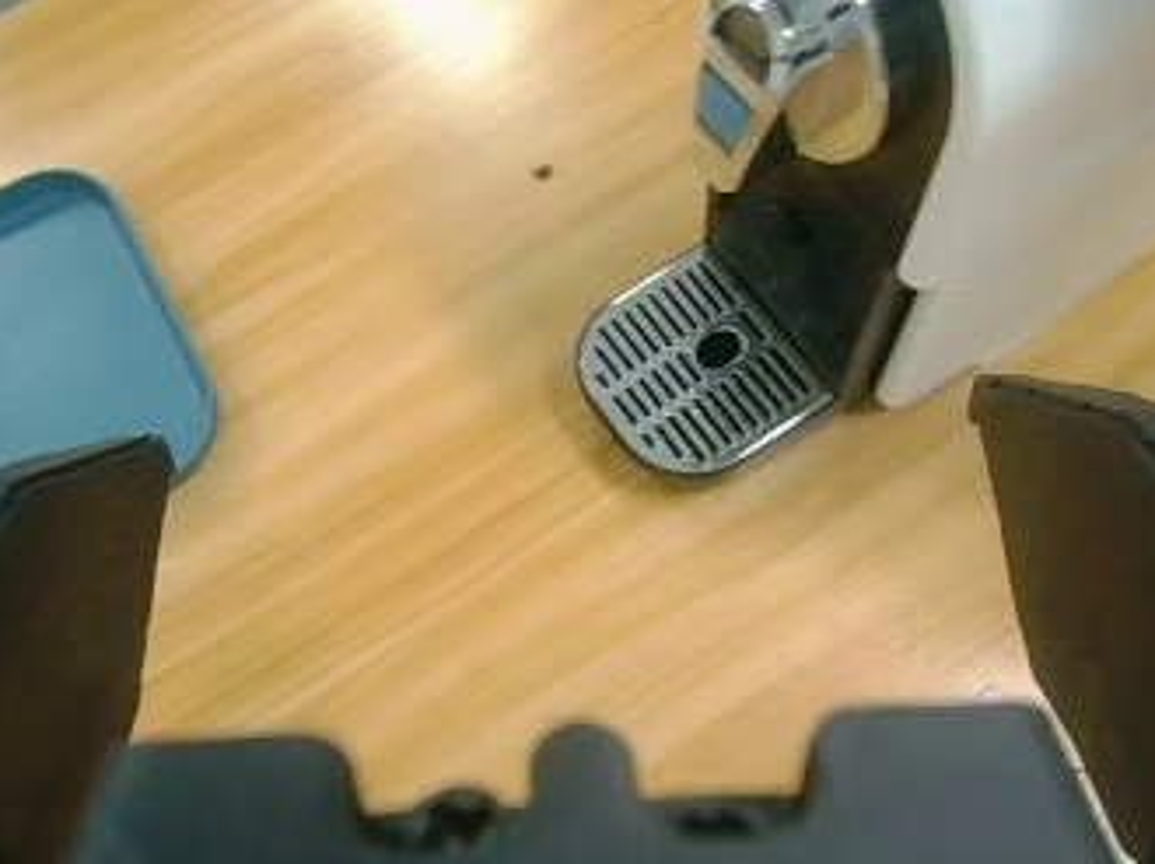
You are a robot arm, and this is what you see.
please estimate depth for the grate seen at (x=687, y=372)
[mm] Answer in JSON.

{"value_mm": 394}

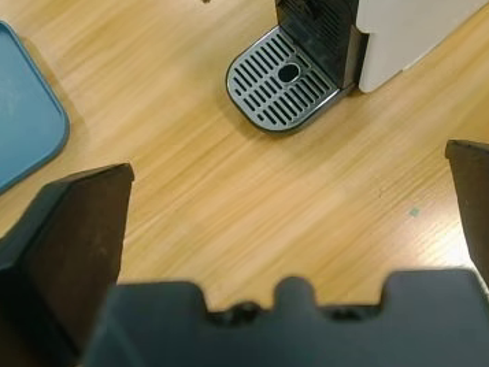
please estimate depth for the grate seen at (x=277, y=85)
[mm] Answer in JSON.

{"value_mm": 347}

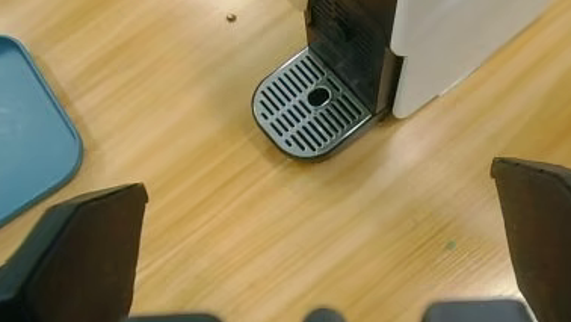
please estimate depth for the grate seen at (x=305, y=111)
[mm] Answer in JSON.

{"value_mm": 360}

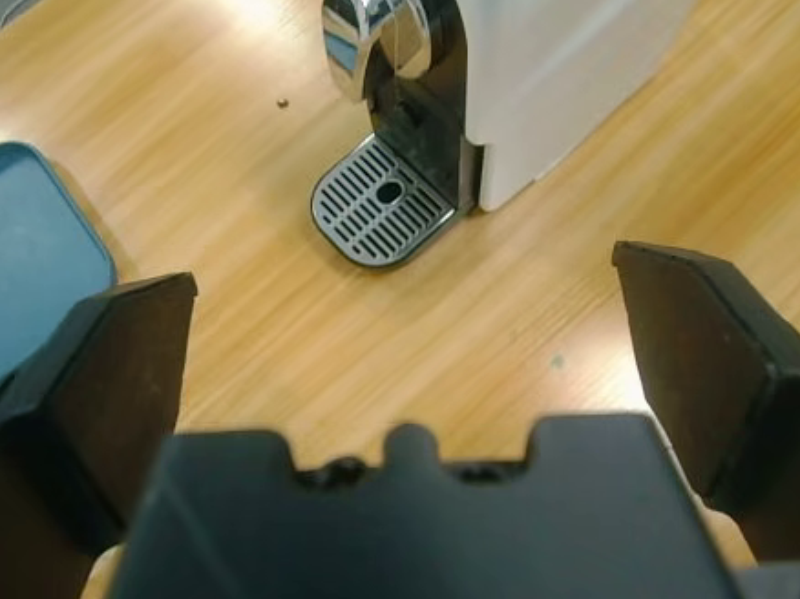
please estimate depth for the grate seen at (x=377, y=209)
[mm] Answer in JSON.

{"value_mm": 366}

